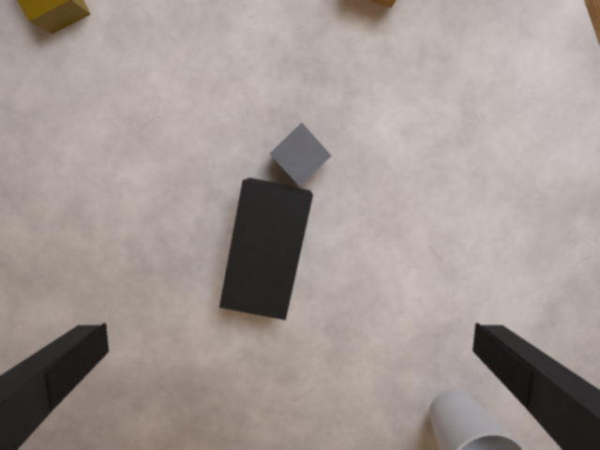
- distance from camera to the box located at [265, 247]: 12.1 inches
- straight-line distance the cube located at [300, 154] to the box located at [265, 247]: 3.4 inches
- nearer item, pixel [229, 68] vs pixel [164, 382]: pixel [229, 68]
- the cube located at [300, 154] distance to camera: 12.2 inches
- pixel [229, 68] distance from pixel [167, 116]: 2.9 inches
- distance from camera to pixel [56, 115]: 13.3 inches
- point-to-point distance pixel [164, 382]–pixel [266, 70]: 13.4 inches
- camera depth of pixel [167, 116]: 13.4 inches
